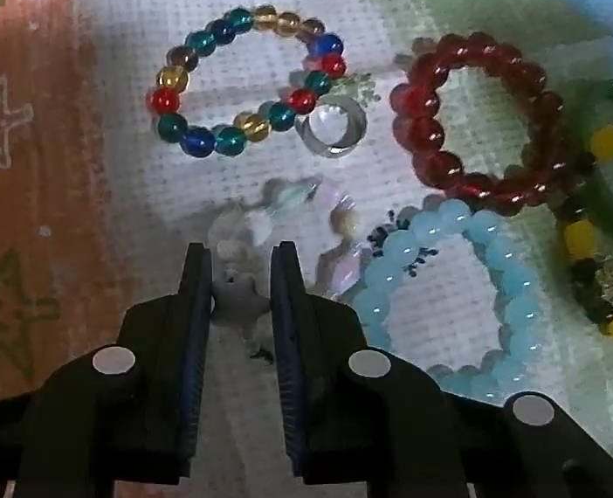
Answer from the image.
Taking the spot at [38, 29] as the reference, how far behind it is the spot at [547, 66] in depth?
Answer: 0.04 m
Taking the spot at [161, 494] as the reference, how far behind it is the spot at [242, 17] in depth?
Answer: 0.04 m
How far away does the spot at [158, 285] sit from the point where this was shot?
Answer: 0.16 m
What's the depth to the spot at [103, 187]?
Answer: 0.16 m
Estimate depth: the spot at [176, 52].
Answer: 0.17 m
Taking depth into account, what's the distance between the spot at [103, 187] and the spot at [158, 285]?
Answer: 0.04 m
